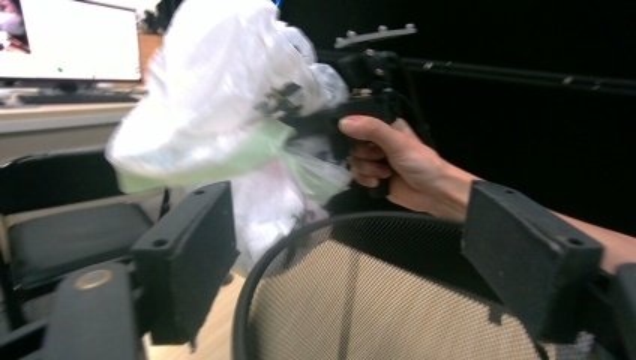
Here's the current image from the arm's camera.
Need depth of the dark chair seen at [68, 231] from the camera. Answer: 105.4 cm.
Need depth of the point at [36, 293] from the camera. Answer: 86.8 cm.
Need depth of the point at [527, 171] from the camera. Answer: 109.3 cm.
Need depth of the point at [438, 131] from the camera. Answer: 120.6 cm.
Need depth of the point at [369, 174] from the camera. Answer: 32.8 cm.
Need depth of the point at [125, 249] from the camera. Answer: 100.5 cm.
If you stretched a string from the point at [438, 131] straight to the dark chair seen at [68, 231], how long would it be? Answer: 131.9 cm.
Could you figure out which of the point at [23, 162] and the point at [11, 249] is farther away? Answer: The point at [11, 249].
